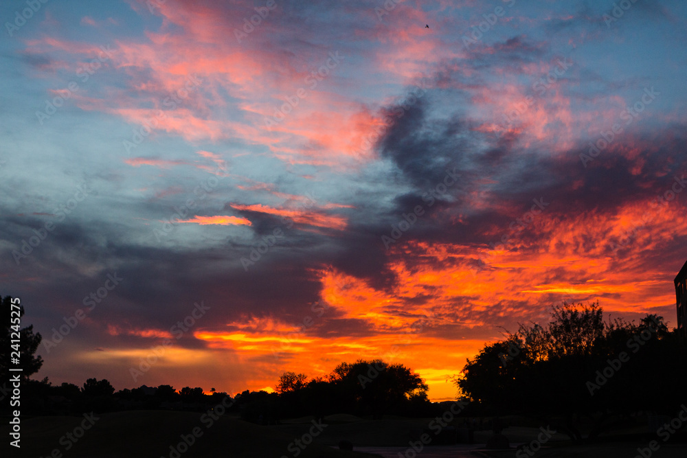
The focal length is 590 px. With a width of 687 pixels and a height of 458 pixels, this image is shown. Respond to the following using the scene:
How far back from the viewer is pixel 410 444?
186ft

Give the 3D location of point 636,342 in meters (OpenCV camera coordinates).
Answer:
(20.72, 8.07, 41.56)

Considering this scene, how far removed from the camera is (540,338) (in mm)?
45344

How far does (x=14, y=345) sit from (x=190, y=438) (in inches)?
1464

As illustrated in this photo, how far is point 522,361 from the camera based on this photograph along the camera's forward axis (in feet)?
142

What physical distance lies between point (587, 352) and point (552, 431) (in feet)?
95.5

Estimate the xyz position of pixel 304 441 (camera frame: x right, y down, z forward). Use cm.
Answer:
(-220, 1206, 3338)

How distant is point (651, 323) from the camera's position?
56.8 m

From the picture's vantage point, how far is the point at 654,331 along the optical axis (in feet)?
148

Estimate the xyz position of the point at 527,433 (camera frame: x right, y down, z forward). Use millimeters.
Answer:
(21462, 23909, 68625)

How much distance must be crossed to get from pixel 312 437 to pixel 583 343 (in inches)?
1159

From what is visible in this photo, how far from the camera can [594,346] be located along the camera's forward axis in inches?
1731

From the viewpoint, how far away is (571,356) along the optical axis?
42656 mm

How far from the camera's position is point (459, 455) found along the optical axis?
1606 inches

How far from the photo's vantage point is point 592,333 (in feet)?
147

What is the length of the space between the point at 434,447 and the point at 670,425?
19.3 meters

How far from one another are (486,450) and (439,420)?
1186 inches
